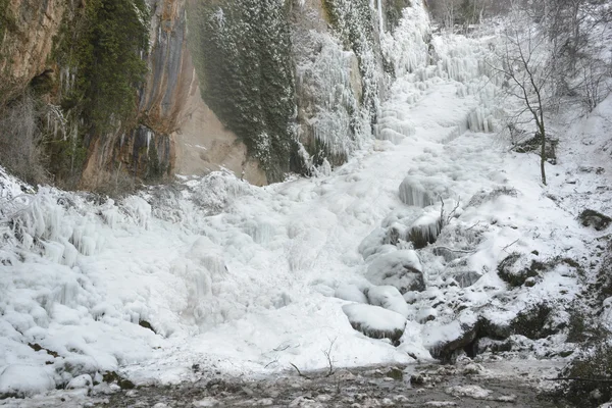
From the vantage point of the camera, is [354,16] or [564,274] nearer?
[564,274]

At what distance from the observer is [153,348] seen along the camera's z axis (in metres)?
7.46

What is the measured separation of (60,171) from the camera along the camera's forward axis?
380 inches

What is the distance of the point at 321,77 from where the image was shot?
53.5 ft

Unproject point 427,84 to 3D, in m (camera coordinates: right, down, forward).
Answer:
(5.71, -5.61, 22.41)

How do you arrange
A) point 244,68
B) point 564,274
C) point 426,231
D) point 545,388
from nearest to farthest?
point 545,388, point 564,274, point 426,231, point 244,68

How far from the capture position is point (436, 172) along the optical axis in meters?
15.2

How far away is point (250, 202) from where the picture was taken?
43.6 ft

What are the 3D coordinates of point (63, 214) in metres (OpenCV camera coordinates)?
(-4.42, 0.20, 8.74)

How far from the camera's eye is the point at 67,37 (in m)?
9.59

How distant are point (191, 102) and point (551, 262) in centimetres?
946

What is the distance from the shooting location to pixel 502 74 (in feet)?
66.6

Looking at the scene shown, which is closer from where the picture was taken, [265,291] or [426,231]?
[265,291]

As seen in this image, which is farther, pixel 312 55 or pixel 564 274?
pixel 312 55

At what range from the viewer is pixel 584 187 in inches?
517

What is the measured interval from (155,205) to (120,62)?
329cm

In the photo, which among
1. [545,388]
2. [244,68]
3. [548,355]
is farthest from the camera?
[244,68]

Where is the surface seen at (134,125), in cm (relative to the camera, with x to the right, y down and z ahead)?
(-414, -188, 1153)

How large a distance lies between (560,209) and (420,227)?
3.70 metres

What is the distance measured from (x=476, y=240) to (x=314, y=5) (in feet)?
33.5

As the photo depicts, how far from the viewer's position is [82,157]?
395 inches

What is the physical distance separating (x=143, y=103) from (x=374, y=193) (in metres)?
6.96

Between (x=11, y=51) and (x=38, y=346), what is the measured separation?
5.16 meters
